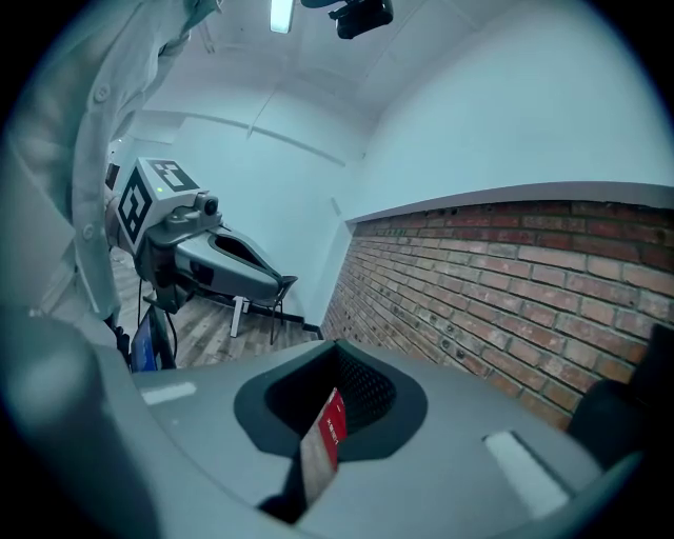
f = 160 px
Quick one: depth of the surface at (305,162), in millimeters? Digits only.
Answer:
1705
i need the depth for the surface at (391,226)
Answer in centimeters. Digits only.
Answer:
117.0
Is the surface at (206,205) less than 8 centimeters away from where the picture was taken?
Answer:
No
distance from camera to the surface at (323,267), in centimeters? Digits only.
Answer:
188.6
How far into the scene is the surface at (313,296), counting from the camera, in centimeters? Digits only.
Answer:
190.9
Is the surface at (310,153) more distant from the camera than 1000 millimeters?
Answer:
Yes
